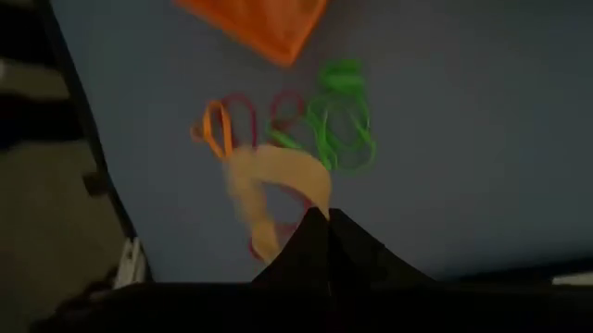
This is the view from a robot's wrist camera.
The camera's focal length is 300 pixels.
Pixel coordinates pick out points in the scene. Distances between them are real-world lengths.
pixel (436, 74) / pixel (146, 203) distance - 32 centimetres
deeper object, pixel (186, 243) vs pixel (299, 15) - pixel (186, 243)
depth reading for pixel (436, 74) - 26 centimetres
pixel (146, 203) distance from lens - 33 centimetres
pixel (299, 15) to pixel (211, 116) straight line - 13 centimetres
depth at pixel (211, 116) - 30 centimetres
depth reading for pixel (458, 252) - 29 centimetres
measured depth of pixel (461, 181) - 28 centimetres
